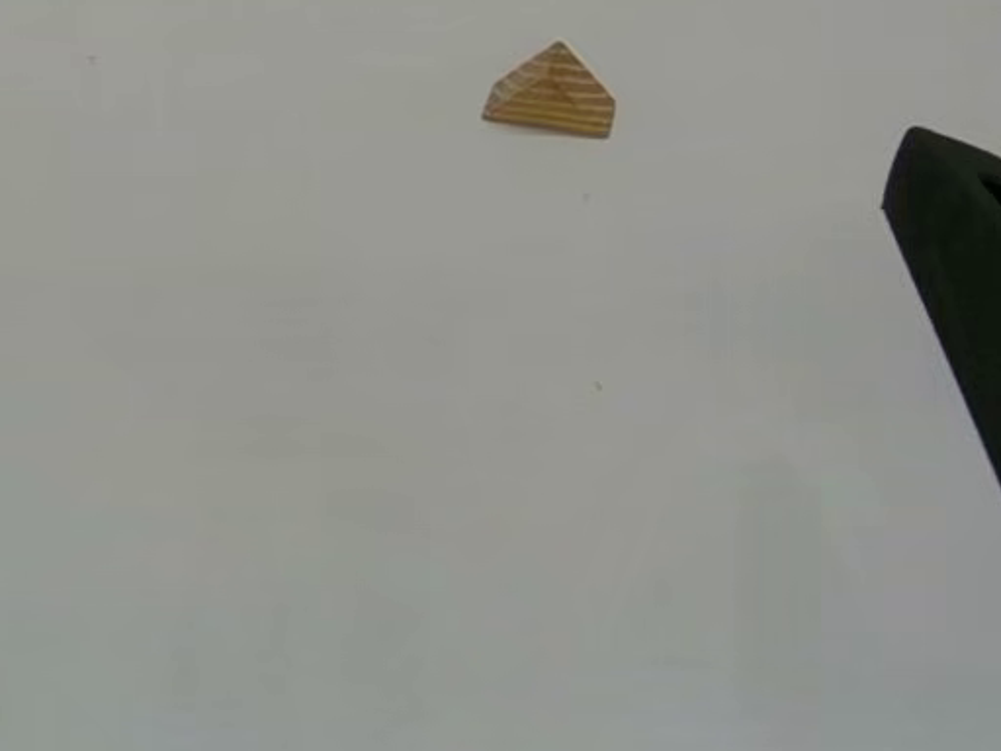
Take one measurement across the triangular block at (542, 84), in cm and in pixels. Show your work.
True span ≈ 4.3 cm
Opposite edges: (500, 78), (612, 96)
Span in pixels = √((612 - 500)² + (96 - 78)²) = 113 px
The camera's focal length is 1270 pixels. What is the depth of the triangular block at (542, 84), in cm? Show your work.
Depth = focal length × true span / span in pixels = 1270 × 4.3 / 113 = 48.3 cm
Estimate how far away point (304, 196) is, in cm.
45.3
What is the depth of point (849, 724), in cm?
29.9
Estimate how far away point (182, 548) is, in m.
0.342
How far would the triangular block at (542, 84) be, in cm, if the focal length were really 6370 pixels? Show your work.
Depth = focal length × true span / span in pixels = 6370 × 4.3 / 113 = 242.4 cm
